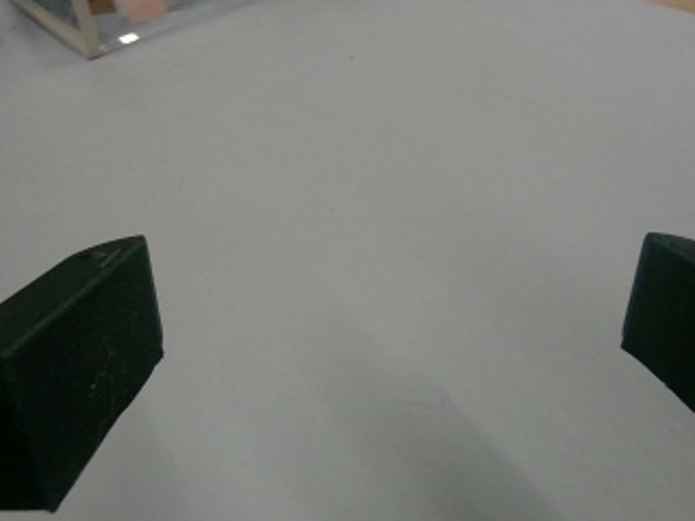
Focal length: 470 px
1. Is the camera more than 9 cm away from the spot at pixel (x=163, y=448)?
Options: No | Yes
Yes
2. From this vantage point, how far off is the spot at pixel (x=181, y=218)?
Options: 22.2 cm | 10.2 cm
22.2 cm
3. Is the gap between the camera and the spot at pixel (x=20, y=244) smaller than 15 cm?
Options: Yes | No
No
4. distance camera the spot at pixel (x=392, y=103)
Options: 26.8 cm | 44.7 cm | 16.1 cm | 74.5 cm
26.8 cm
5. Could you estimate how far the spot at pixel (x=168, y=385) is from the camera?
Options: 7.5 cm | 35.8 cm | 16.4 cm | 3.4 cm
16.4 cm
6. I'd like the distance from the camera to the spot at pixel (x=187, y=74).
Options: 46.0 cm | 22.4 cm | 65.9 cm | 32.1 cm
32.1 cm
